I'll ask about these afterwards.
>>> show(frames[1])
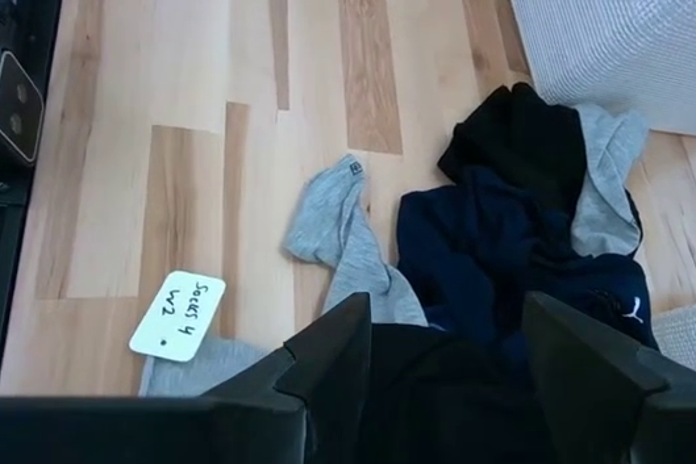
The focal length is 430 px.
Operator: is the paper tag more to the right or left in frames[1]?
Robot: Left.
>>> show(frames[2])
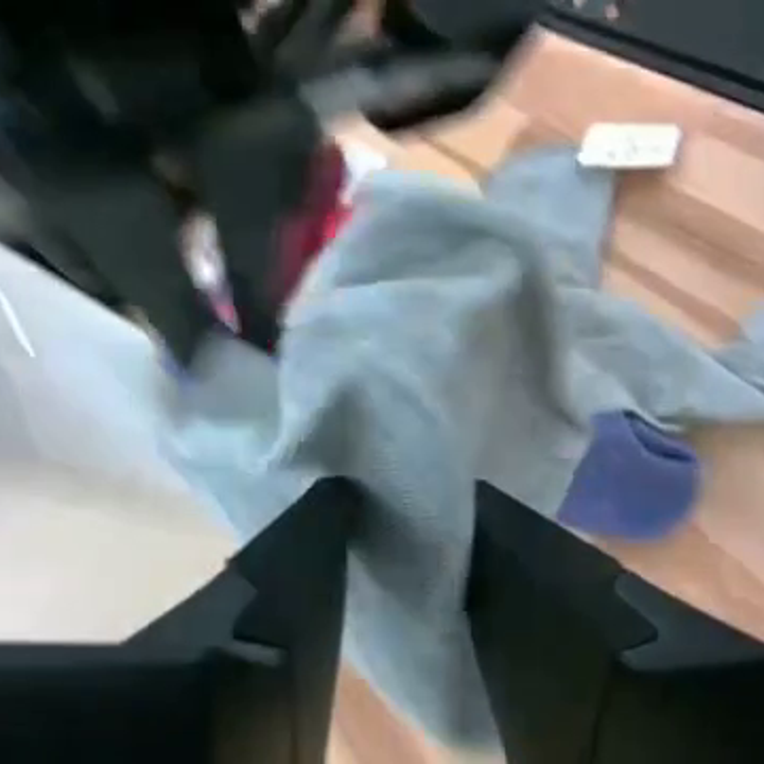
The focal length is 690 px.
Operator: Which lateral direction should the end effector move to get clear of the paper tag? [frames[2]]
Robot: Left.
